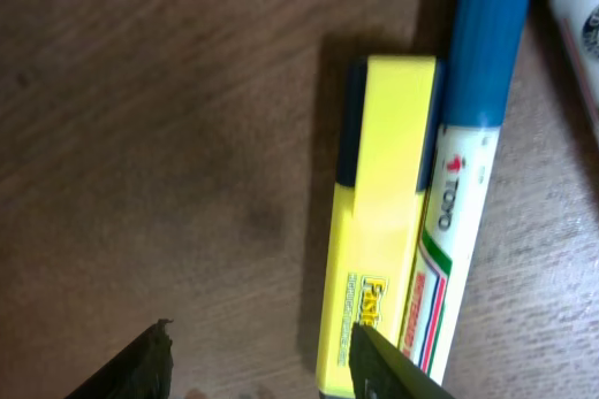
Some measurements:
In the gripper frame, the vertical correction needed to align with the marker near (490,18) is 7.5cm up.
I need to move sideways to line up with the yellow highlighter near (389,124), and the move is 3.1cm to the right.
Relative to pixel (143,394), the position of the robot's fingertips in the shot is higher.
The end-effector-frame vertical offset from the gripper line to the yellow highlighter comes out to 5.1cm up.
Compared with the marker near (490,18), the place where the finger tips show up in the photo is lower.
